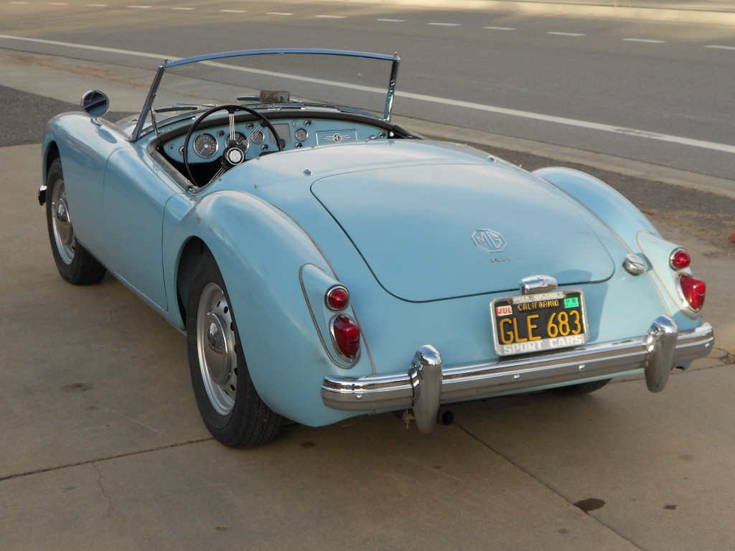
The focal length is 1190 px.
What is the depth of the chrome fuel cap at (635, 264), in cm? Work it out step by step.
Endpoints: (622, 265), (647, 265)
Physical span ≈ 7.8 cm
Apparent span = 647 − 622 = 25 px
Distance from the camera = focal length × physical span ÷ apparent span = 1190 × 7.8 ÷ 25 = 371.3 cm
